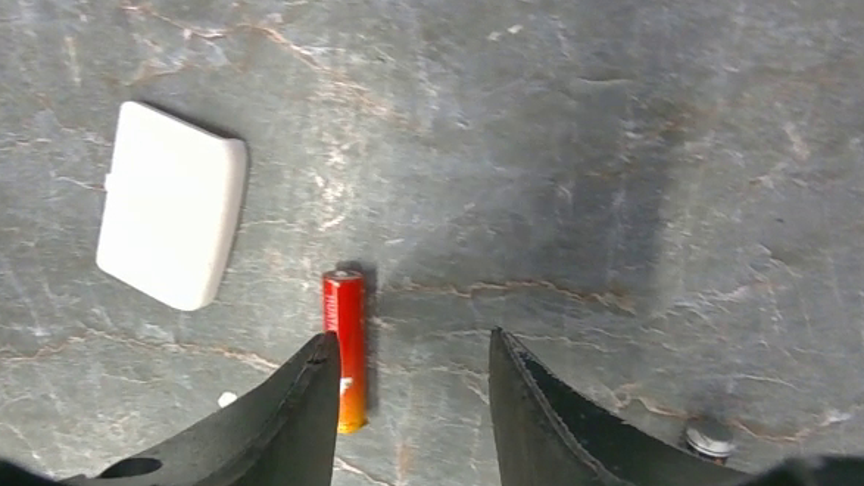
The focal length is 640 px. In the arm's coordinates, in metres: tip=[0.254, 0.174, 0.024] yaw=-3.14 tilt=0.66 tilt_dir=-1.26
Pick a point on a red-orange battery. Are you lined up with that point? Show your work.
Red-orange battery: pixel (342, 282)
Spot straight below the gripper: (427, 324)
Error right in the picture ≈ -0.021 m
Error up in the picture ≈ 0.012 m
Picture right, in the arm's axes = (cos(yaw), sin(yaw)) = (cos(-3.14), sin(-3.14)) = (-1.000, -0.002)
Picture up, in the arm's axes = (-sin(yaw), cos(yaw)) = (0.002, -1.000)
Move = error right · picture right + error up · picture up = -0.021 · (-1.000, -0.002) + 0.012 · (0.002, -1.000) = (0.021, -0.012) m
New position = tip + move = (0.254, 0.174) + (0.021, -0.012) = (0.275, 0.162) m
Distance to move = √(0.021² + (-0.012)²) = 0.024 m
Lined up (within 0.02 m)? 0.024 ≥ 0.02, so no
